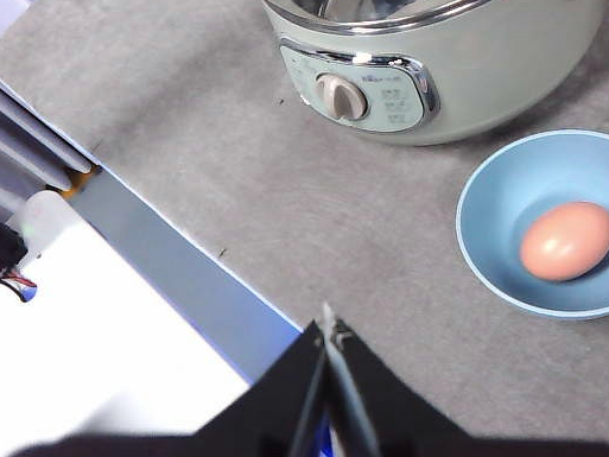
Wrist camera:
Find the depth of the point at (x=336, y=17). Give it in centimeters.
46.2cm.

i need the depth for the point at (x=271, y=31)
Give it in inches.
22.0in.

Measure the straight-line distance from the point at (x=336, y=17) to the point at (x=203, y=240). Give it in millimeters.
224mm.

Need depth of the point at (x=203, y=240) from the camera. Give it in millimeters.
467mm.

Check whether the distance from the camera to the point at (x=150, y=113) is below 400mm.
No.

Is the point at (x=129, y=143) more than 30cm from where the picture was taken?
Yes.

